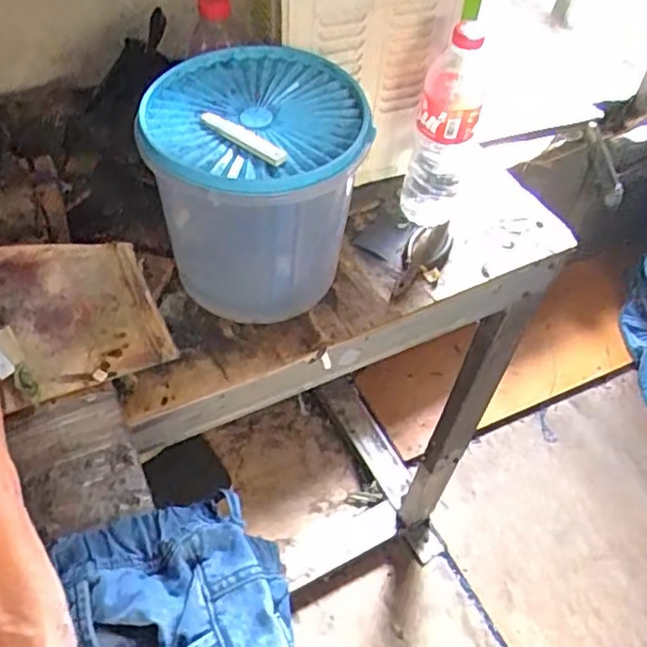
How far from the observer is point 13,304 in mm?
568

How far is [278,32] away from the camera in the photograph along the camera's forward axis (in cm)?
61.9

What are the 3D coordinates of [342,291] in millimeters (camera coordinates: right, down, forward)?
(20, -33, 687)

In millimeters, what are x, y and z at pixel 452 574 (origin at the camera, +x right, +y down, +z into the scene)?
(266, 516, 1356)

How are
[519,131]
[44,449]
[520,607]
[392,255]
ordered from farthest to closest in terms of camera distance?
[519,131], [520,607], [392,255], [44,449]

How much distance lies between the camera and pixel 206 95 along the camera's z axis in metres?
0.572

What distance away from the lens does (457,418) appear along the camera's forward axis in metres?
1.029

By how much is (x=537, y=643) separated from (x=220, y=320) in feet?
3.399

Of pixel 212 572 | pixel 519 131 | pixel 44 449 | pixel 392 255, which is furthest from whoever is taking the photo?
pixel 519 131

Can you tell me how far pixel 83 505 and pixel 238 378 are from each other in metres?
0.185

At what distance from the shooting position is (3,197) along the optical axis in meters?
0.683

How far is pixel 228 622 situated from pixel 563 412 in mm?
1353

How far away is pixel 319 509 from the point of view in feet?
4.581

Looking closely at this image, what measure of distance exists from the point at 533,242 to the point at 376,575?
83.7 centimetres

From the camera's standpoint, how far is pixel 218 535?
464mm

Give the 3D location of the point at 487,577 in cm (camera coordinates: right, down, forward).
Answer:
(33.8, 52.4, 135.8)

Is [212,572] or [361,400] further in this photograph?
[361,400]

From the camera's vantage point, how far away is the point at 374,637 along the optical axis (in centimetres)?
126.9

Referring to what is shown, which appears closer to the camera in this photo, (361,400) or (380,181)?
(380,181)

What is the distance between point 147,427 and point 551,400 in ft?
4.137

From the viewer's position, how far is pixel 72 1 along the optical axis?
34.16 inches

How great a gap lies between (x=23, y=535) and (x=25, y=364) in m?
0.217

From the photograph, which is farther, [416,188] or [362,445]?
[362,445]
